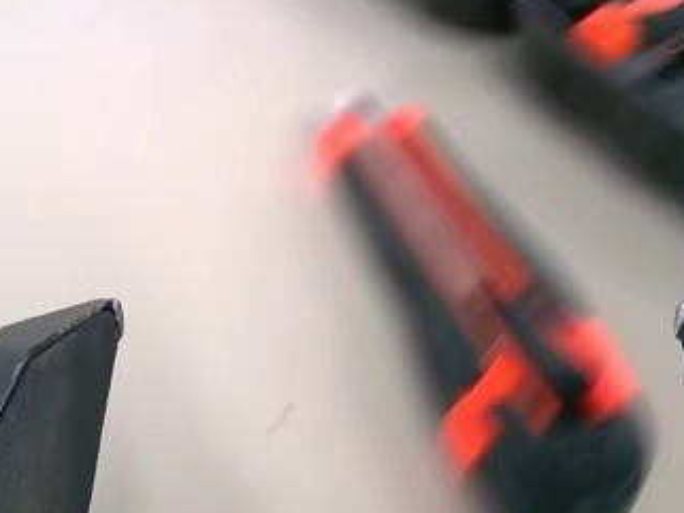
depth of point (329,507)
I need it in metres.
0.146 m
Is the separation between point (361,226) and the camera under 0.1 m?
No
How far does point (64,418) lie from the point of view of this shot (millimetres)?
84 mm
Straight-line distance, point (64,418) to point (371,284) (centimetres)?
11.3 cm
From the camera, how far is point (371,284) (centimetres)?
19.1 cm
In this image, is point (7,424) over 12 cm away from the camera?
No
